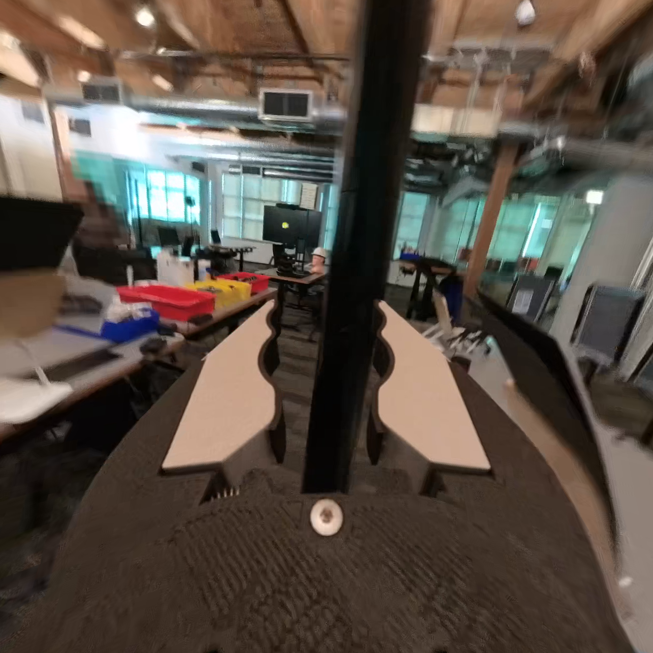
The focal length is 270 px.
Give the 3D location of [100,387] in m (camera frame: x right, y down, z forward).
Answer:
(-0.784, 0.211, 0.951)

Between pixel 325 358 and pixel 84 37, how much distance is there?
5674 mm

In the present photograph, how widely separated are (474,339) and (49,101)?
6513mm

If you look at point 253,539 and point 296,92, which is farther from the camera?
point 296,92

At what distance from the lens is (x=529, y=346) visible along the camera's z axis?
0.318 meters

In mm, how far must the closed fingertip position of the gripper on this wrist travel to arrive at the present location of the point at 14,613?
1548

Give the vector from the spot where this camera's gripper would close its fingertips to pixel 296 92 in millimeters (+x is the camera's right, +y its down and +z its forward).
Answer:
(-371, -2838, 3189)

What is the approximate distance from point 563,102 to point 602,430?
4.007 meters

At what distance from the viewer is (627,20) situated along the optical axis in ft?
6.802

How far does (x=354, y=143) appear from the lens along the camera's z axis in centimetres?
18.5

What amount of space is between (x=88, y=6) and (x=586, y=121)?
5.622 m

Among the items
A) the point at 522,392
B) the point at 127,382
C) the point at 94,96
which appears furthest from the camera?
the point at 94,96

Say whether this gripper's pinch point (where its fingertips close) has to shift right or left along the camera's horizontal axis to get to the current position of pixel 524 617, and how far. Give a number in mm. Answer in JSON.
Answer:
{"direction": "right", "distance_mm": 28}

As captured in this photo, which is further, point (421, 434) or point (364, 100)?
point (364, 100)

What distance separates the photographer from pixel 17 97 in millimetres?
4424

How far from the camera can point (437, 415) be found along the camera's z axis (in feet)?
0.240

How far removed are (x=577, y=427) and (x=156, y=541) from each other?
0.439 metres

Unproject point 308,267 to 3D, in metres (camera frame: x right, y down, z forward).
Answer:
(-0.290, -0.970, 4.530)

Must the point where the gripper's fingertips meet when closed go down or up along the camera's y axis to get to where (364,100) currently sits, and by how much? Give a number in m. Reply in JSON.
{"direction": "up", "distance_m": 0.130}

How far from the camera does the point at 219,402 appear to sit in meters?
0.077

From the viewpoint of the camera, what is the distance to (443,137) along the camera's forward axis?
342.2 cm

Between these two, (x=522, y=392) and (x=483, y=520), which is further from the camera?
(x=522, y=392)

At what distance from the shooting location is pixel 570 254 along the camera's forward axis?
4.150 metres

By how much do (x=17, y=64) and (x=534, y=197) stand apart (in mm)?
8023

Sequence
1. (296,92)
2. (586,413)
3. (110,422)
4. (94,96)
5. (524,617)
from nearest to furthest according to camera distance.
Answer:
(524,617), (586,413), (110,422), (296,92), (94,96)

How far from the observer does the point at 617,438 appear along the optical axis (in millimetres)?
974

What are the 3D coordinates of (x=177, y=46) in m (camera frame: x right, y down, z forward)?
(-1.903, -3.566, 3.488)
